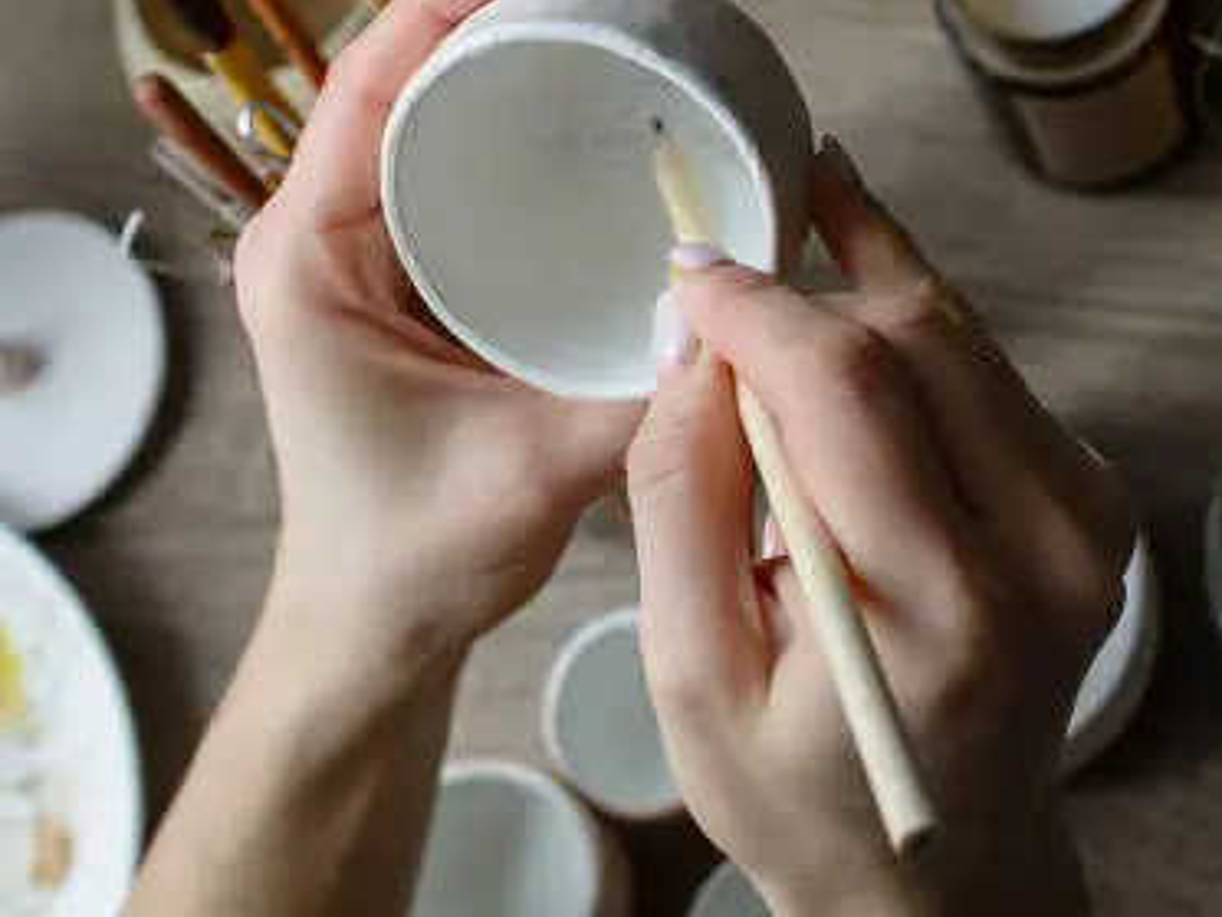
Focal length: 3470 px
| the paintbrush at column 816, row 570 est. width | 0.8 centimetres. |
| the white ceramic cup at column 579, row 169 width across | 8.5 centimetres. |
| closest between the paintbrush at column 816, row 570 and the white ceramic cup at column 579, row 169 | The paintbrush. |
